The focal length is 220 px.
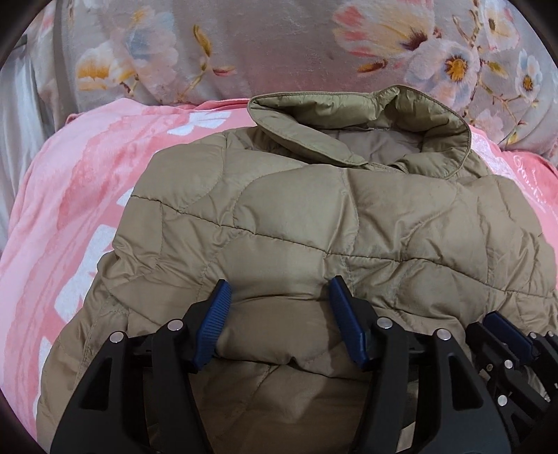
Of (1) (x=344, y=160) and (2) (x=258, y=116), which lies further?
(2) (x=258, y=116)

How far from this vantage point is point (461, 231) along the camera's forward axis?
0.323 ft

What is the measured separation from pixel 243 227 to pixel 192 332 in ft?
0.254

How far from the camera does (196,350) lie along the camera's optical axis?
0.206 feet

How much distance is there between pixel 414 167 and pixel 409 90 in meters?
0.104

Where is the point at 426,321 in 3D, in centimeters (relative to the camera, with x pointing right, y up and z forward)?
(7.8, -5.1, 8.5)

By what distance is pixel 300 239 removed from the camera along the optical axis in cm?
12.8

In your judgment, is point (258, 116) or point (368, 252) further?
point (258, 116)

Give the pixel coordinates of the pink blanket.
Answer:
(70,210)

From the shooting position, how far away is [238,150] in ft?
0.618

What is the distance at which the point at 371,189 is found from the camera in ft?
0.443

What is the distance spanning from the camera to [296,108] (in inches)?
8.40

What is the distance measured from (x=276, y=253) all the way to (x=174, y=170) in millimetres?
115

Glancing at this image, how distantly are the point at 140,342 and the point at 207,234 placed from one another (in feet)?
0.272

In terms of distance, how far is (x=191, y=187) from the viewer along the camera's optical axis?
0.153m

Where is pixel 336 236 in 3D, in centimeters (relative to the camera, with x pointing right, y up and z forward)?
(3.5, -0.7, 12.6)

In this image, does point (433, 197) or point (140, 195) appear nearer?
point (433, 197)

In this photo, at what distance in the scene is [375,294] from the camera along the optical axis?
0.335ft
